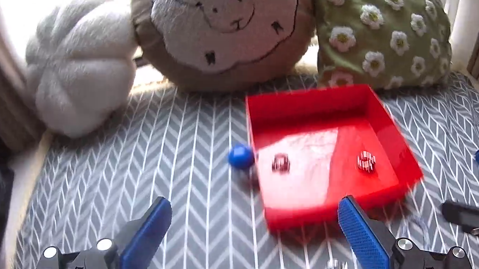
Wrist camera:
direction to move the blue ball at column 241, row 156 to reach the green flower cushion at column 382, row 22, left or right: right
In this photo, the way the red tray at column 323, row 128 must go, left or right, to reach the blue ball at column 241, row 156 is left.
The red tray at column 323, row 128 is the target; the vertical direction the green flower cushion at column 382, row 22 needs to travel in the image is down.
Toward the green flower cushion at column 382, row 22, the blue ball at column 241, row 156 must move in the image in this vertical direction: up.
